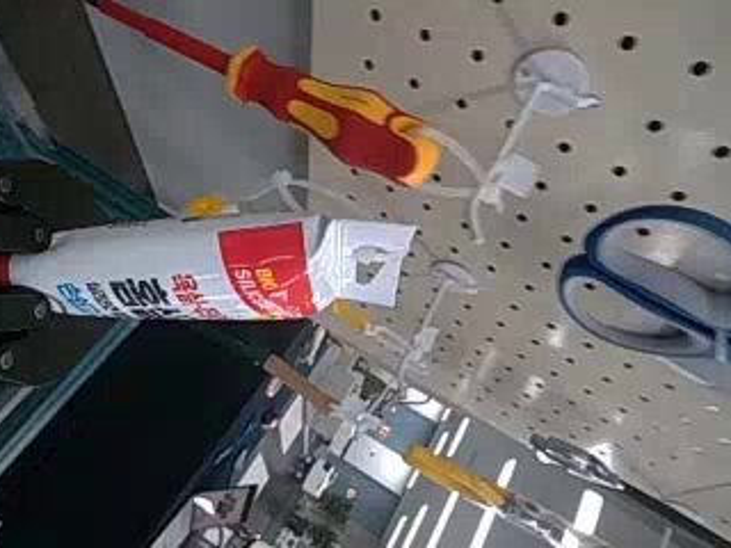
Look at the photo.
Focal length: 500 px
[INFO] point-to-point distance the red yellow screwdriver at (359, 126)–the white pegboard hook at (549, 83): 10.0 cm
